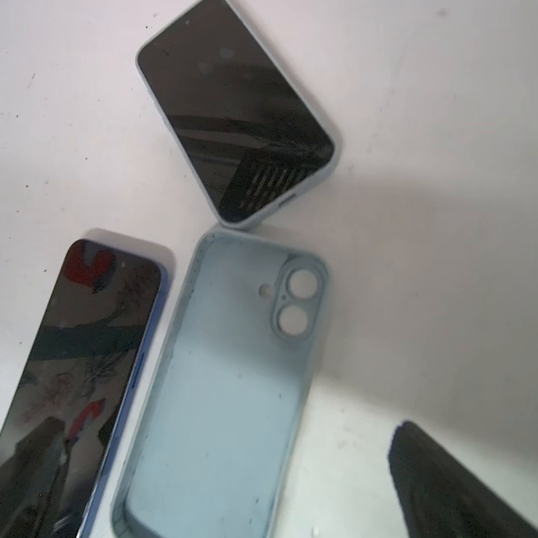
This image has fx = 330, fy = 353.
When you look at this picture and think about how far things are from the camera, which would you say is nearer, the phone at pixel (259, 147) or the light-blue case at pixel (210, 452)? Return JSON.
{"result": "light-blue case"}

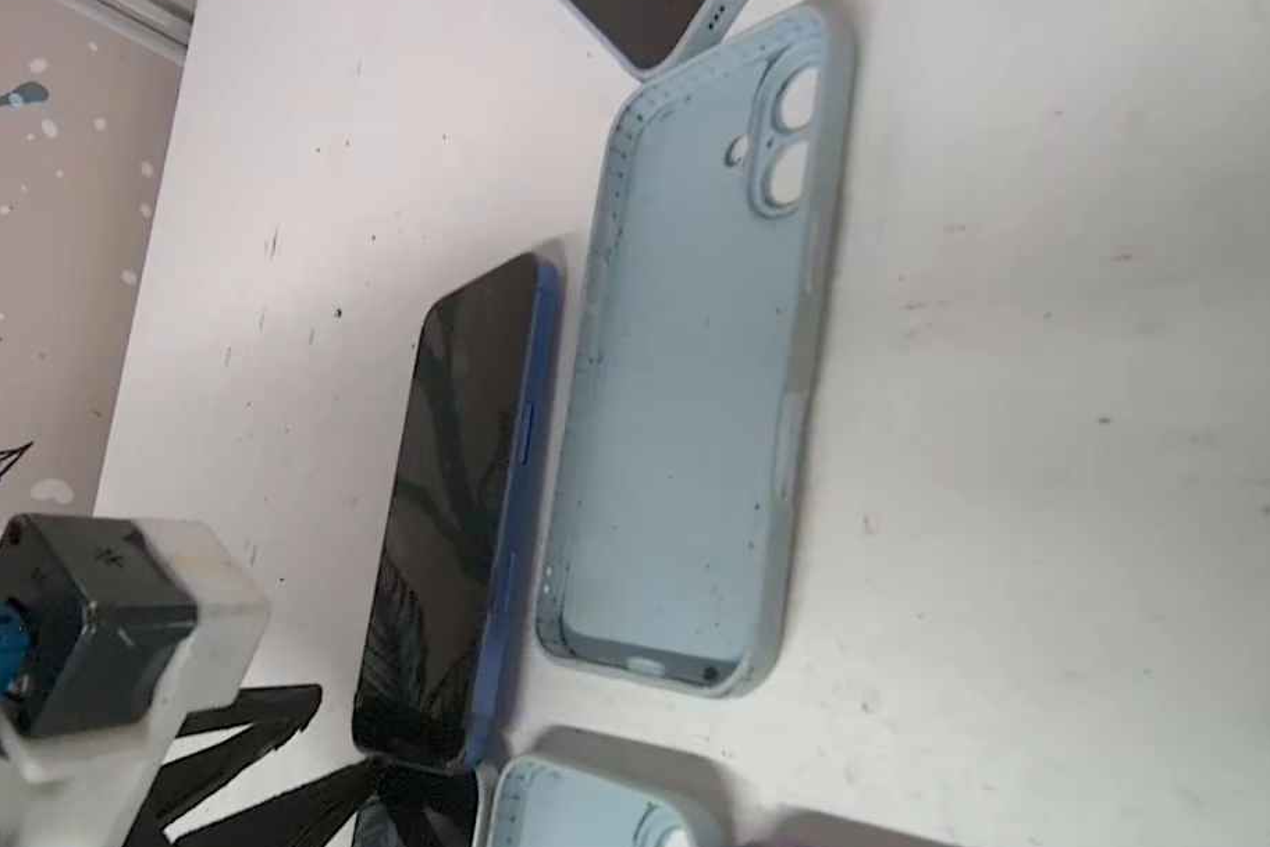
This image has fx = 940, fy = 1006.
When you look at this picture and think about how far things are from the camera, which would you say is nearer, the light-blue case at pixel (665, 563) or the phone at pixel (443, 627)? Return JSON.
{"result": "light-blue case"}

